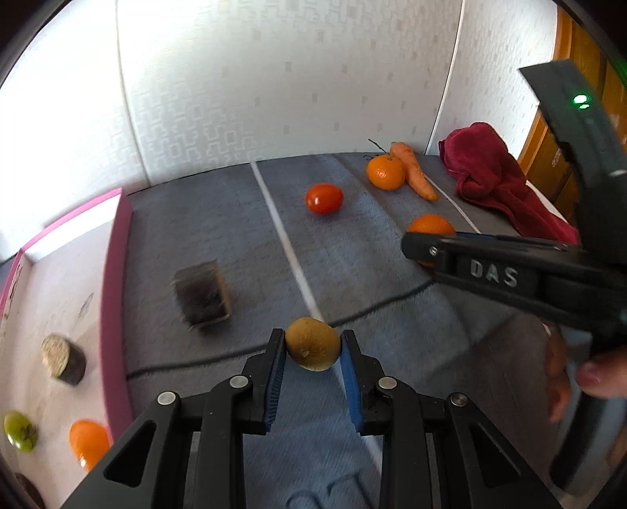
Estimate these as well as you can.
- Which of these two is further from the camera: the short brown cylinder seen at (202, 292), the spot at (266, 187)?
- the spot at (266, 187)
- camera to the spot at (349, 149) distance pls
Use m. Roughly is fine.
- 0.28 metres
- Report the depth value at the spot at (225, 86). Use m. Roughly is fine.
- 0.17 metres
- How far is it from the brown kiwi seen at (312, 349) over to the spot at (225, 86) in m? Roughly is fine.
- 0.24 metres
- what is distance of the brown kiwi seen at (312, 349) to the camera
Use m. Roughly is fine.
- 0.11 metres
- Estimate, in the real 3D scene, the distance from the pink-rimmed tray seen at (116, 274) to the short brown cylinder seen at (202, 292). Use m. Roughly is fine.
- 0.09 metres
